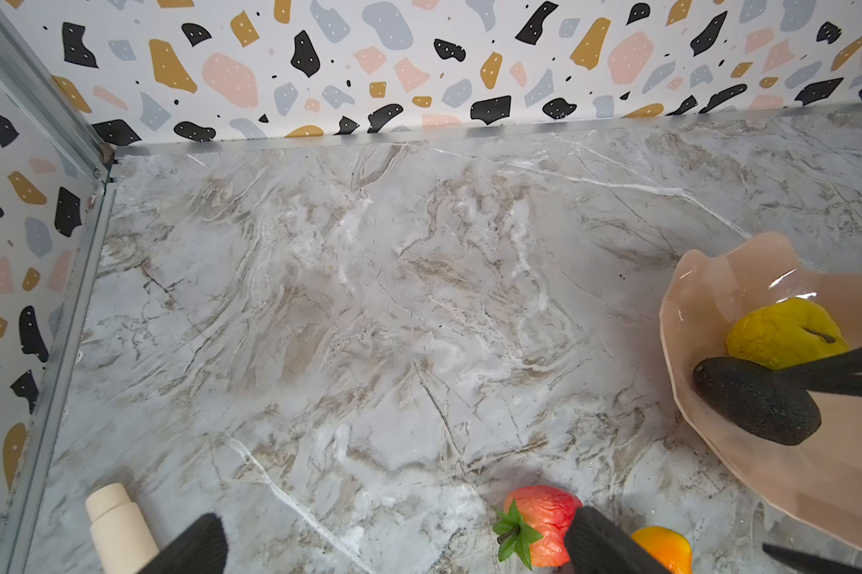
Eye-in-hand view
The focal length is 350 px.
[INFO] fingertip distance (the bumpy yellow fruit seen at (782, 332)) (millimetres): 387
[INFO] fingertip distance (the dark fruit seen at (755, 403)) (millimetres): 365
